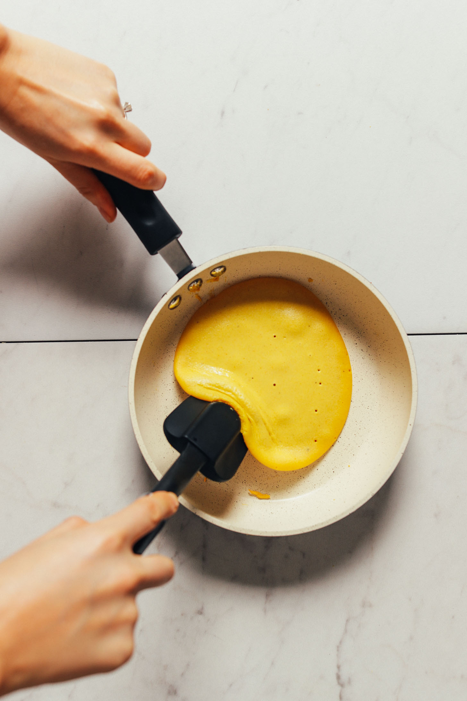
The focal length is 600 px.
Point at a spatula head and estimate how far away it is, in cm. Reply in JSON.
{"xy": [208, 435], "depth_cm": 38.1}
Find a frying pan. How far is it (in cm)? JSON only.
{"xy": [369, 374], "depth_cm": 43.9}
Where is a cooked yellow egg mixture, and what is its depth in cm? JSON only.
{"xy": [271, 367], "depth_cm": 42.5}
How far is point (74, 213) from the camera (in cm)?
45.0
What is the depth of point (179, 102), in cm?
44.7
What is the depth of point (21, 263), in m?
0.45
